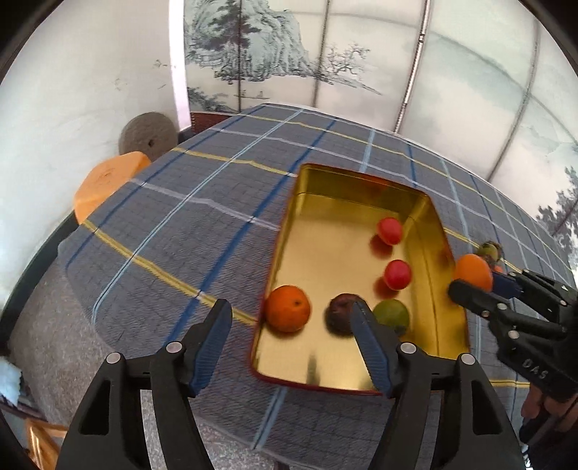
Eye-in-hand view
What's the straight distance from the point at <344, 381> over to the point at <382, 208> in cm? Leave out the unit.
22.6
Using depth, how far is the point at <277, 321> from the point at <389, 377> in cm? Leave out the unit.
11.1
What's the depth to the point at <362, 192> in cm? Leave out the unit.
27.4
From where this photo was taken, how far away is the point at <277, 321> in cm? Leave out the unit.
16.1
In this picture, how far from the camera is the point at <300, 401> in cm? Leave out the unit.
14.3
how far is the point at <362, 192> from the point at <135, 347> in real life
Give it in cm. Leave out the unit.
31.2
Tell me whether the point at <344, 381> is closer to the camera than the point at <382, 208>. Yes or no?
Yes
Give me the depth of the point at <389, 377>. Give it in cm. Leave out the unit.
6.0
